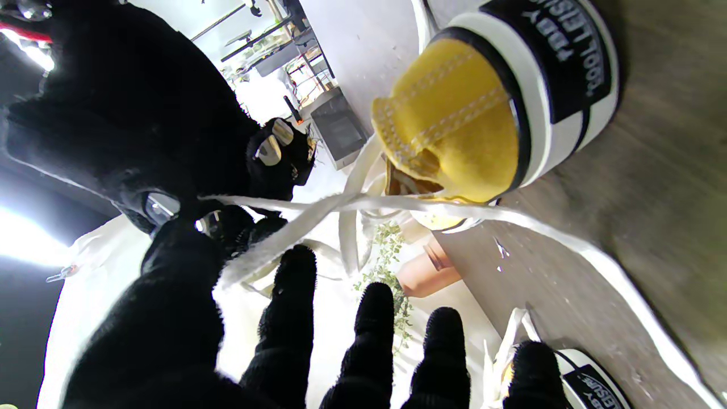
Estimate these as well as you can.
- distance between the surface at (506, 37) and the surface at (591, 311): 15.8 centimetres
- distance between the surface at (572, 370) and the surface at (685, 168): 16.6 centimetres
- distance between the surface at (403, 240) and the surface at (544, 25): 56.6 centimetres
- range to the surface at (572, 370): 19.4 centimetres
